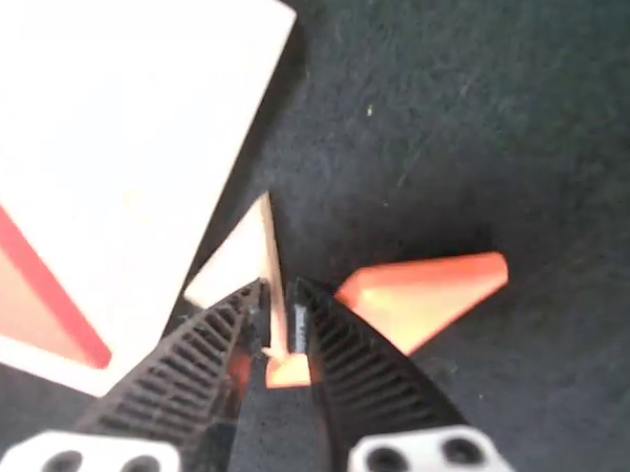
depth from camera for the pale triangle seen at (235,265)
(Unit: centimeters) No need to be exact. Just the number.
Answer:
13
Give an estimate of the distance between the spot at (278,236) and the spot at (140,238). (Unit: centimeters) No need to be exact. Just the number.
Answer:
4
Which is at less depth: the spot at (498,135) or the spot at (439,443)?
Answer:
spot at (439,443)
What's the extra depth of the spot at (140,238) beyond the spot at (73,439) in centimeters? No need to be exact. Just the number.
Answer:
5
